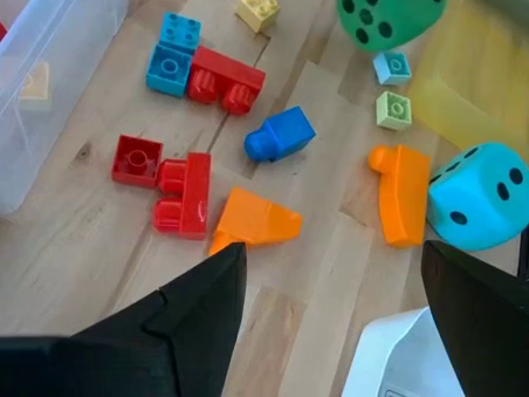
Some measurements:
### Suppose the teal die seen at [482, 205] got nudged directly away from the blue block seen at [284, 134]. Would it move to the right or left in the image? Return JSON.
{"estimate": "right"}

### If this photo were mirrored top-to-bottom, would the red block seen at [222, 75] appear on the right or left of the teal die seen at [482, 205]? Return JSON.
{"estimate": "left"}

### Which side of the red block seen at [222, 75], right or left, should a spoon go if it must sit between the red block seen at [222, 75] and the orange block seen at [399, 163] in the picture? Return JSON.
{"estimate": "right"}

### If a cursor moved straight across the picture from left to right, would it pass the blue block seen at [284, 134] before the orange block seen at [399, 163]? Return JSON.
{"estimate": "yes"}

